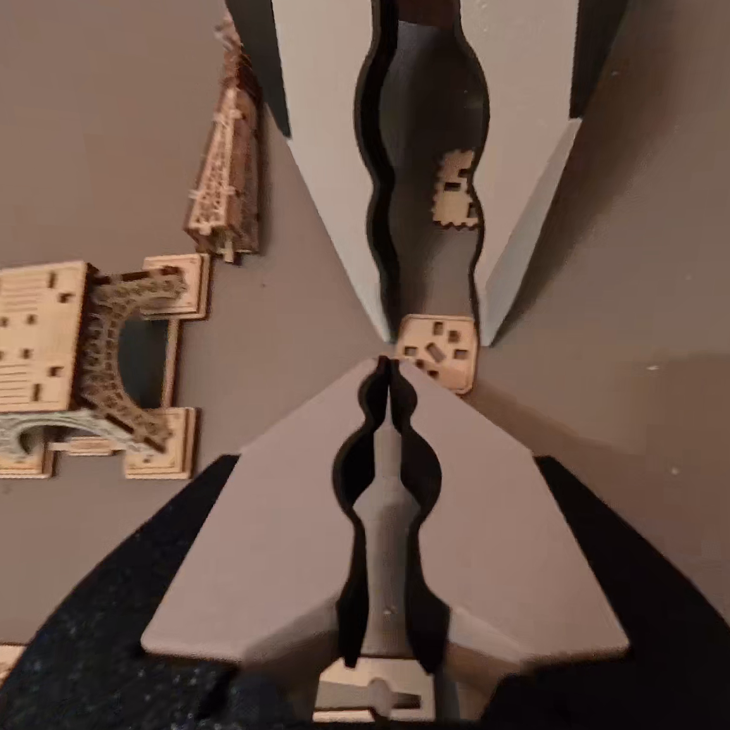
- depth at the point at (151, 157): 22.2 centimeters
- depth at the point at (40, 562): 18.5 centimeters
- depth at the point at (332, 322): 18.1 centimeters
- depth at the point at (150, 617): 6.6 centimeters
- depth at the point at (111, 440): 18.6 centimeters
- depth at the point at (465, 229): 17.7 centimeters
